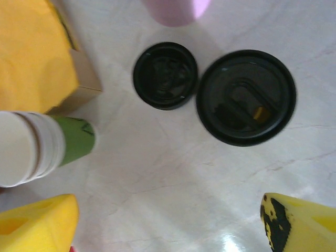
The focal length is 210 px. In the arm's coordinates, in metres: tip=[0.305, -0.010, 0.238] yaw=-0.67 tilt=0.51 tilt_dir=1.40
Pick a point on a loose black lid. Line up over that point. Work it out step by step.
Loose black lid: at (165, 75)
Going straight down, the gripper lands at: (207, 147)
Gap right in the image ≈ -0.055 m
Gap up in the image ≈ 0.105 m
Image right, in the arm's axes = (cos(yaw), sin(yaw)) = (cos(-0.67), sin(-0.67)) = (0.784, -0.621)
Image up, in the arm's axes = (-sin(yaw), cos(yaw)) = (0.621, 0.784)
Move = gap right · image right + gap up · image up = -0.055 · (0.784, -0.621) + 0.105 · (0.621, 0.784) = (0.022, 0.116) m
New position = tip + move = (0.305, -0.010) + (0.022, 0.116) = (0.327, 0.106) m
Distance to move = √(0.022² + 0.116²) = 0.118 m
Lined up to begin with (within 0.02 m)? 0.118 ≥ 0.02, so no
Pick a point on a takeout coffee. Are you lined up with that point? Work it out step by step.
Takeout coffee: at (245, 97)
Going straight down, the gripper lands at: (207, 147)
Gap right in the image ≈ 0.043 m
Gap up in the image ≈ 0.058 m
Image right, in the arm's axes = (cos(yaw), sin(yaw)) = (cos(-0.67), sin(-0.67)) = (0.784, -0.621)
Image up, in the arm's axes = (-sin(yaw), cos(yaw)) = (0.621, 0.784)
Move = gap right · image right + gap up · image up = 0.043 · (0.784, -0.621) + 0.058 · (0.621, 0.784) = (0.070, 0.019) m
New position = tip + move = (0.305, -0.010) + (0.070, 0.019) = (0.375, 0.009) m
Distance to move = √(0.070² + 0.019²) = 0.073 m
Lined up (within 0.02 m)? 0.073 ≥ 0.02, so no
